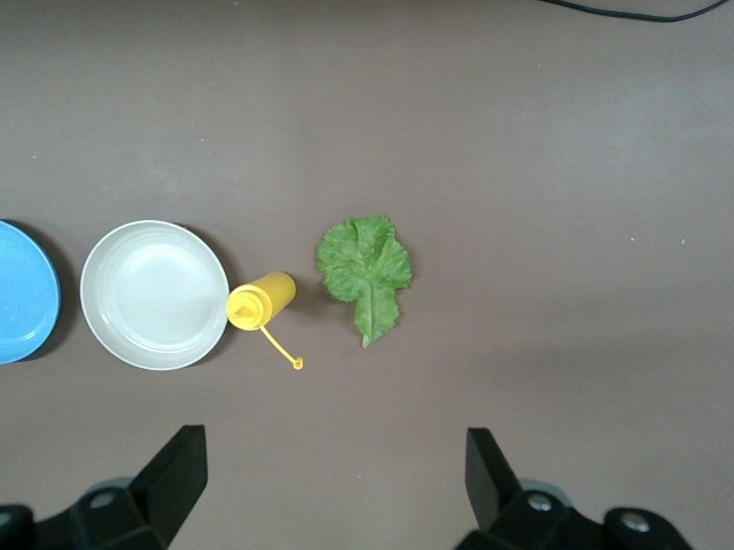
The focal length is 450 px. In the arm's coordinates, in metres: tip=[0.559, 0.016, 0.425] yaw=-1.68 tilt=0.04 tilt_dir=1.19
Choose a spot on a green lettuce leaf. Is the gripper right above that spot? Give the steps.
Green lettuce leaf: at (362, 262)
Where the gripper would land: (371, 290)
Gap right in the picture ≈ -0.011 m
Gap up in the picture ≈ 0.035 m
Picture right, in the arm's axes = (cos(yaw), sin(yaw)) = (cos(-1.68), sin(-1.68)) = (-0.109, -0.994)
Picture up, in the arm's axes = (-sin(yaw), cos(yaw)) = (0.994, -0.109)
Move = gap right × picture right + gap up × picture up = -0.011 × (-0.109, -0.994) + 0.035 × (0.994, -0.109) = (0.036, 0.007) m
Target = tip + move = (0.559, 0.016) + (0.036, 0.007) = (0.595, 0.023) m
Distance to move = √(0.036² + 0.007²) = 0.037 m
Lined up (within 0.02 m)? 0.037 ≥ 0.02, so no
